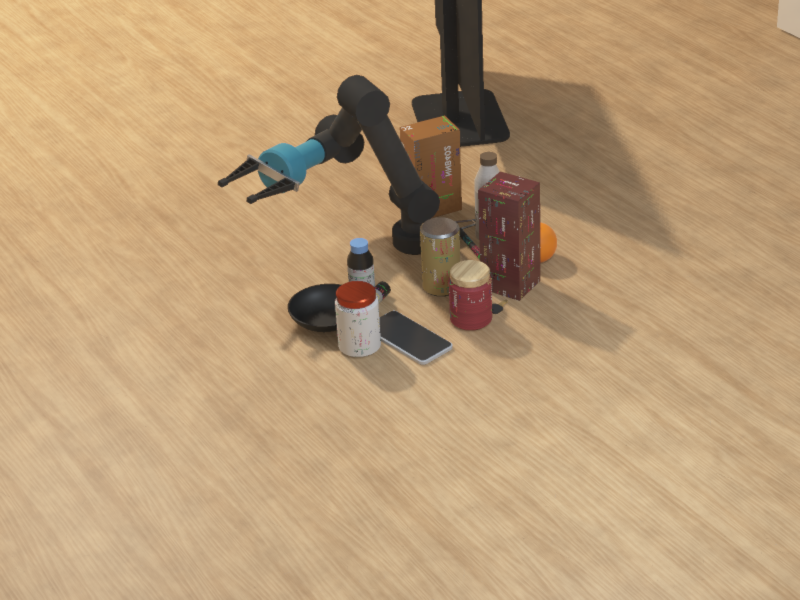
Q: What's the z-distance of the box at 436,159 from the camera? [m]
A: 3.11
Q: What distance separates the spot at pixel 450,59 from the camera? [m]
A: 3.38
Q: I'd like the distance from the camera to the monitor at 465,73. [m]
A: 3.31
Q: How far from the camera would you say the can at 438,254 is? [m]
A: 2.91
